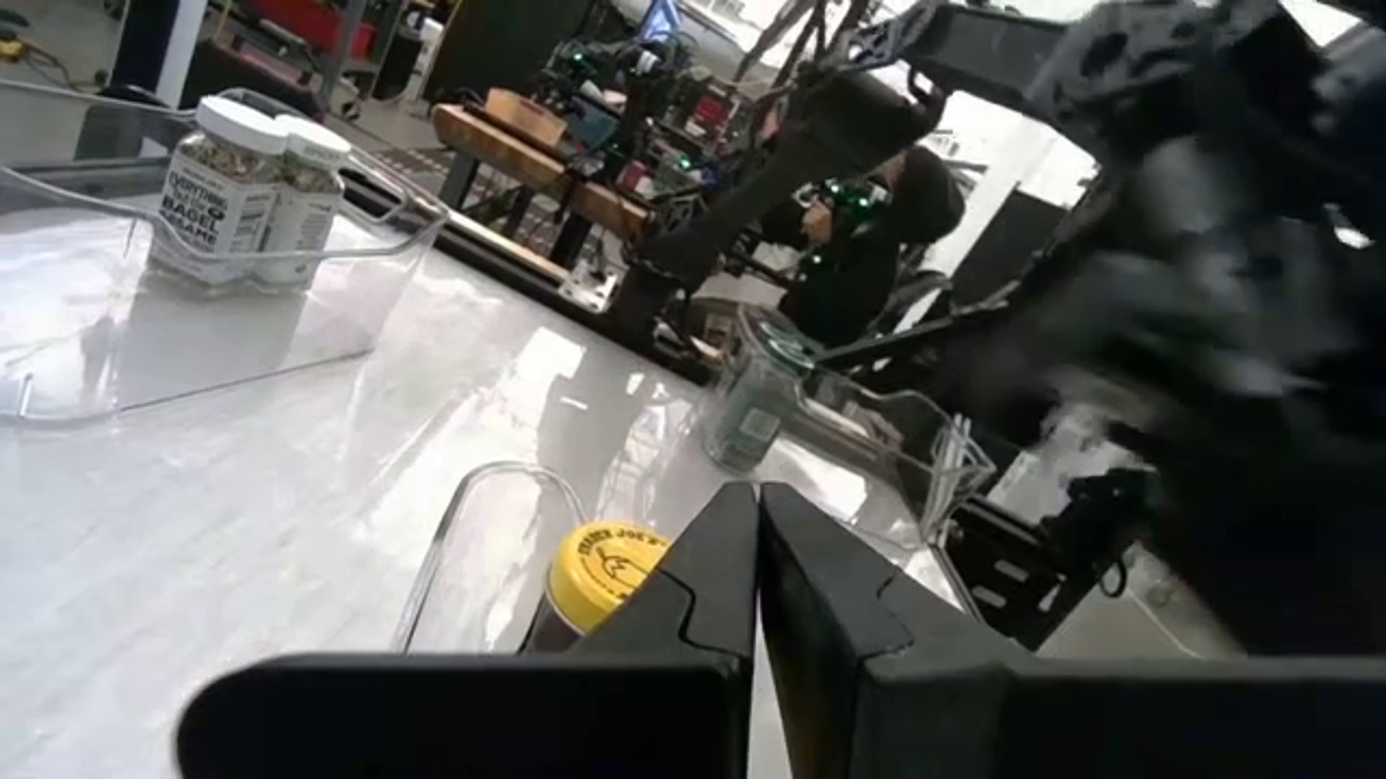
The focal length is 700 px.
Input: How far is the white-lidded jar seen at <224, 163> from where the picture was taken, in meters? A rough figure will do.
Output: 0.40
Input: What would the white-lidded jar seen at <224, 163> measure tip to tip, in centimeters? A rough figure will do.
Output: 11
